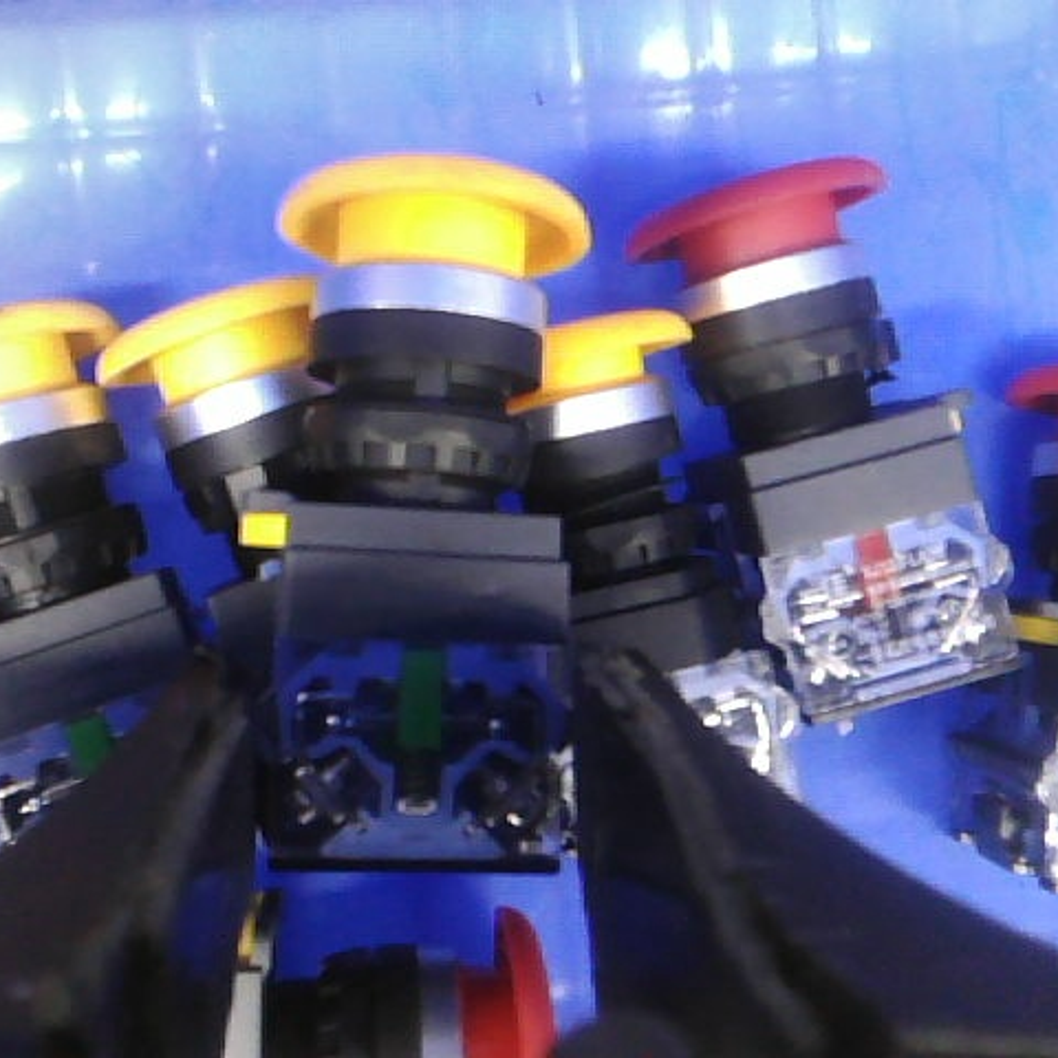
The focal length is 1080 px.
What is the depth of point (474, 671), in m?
0.119
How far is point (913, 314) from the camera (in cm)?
18.5
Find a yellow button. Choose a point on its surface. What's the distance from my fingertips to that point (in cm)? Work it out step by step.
Where the fingertips would meet: at (403, 792), depth ~ 11.6 cm
Yellow button: at (389, 208), depth ~ 12.6 cm
Ahead = object depth - fingertip depth = 12.6 - 11.6 = 1.0 cm
Right of the fingertips ~ -0.2 cm
Down from the fingertips ~ -6.5 cm
Total distance = sqrt(ahead**2 + right**2 + down**2) = sqrt(1.0**2 + (-0.2)**2 + (-6.5)**2) = 6.6 cm
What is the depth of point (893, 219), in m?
0.186
